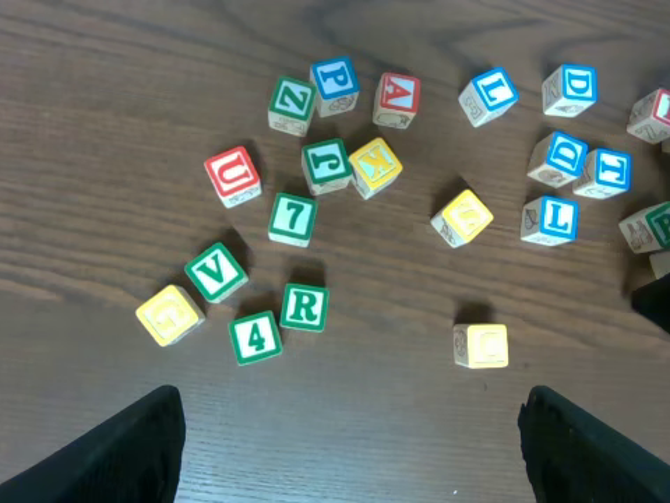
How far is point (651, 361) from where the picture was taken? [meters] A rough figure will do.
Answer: 0.36 meters.
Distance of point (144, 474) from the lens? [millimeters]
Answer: 83 millimeters.
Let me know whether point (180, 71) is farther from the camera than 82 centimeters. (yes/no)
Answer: No.
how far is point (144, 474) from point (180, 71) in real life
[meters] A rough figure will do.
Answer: 0.34 meters.
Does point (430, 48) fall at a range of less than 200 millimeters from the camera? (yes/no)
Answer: No.
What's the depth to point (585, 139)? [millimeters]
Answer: 387 millimeters.
